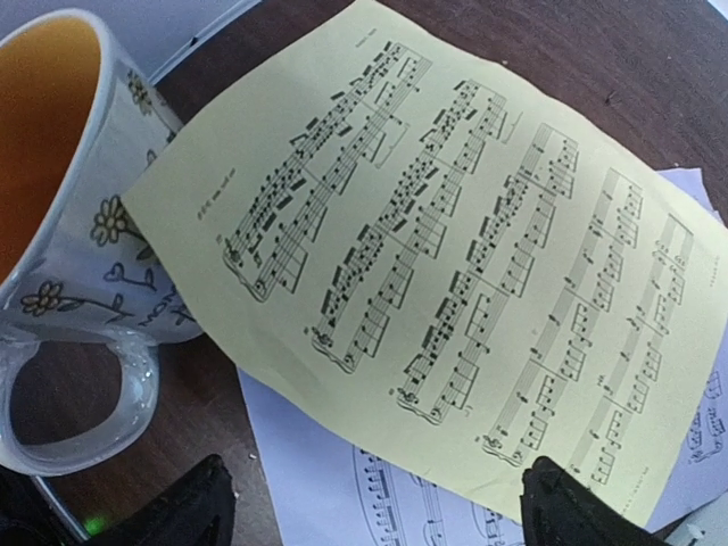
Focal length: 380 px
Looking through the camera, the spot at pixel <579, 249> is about 17.4 centimeters away.
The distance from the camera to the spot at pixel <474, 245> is 17.4 centimeters.
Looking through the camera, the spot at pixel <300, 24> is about 19.6 centimeters away.
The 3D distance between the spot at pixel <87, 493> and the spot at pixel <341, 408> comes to 16.1 centimeters.
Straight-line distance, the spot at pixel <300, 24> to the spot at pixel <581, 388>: 25.9 centimeters.
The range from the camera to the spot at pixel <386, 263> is 17.0 centimeters.
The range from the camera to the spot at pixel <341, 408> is 15.4 centimeters.
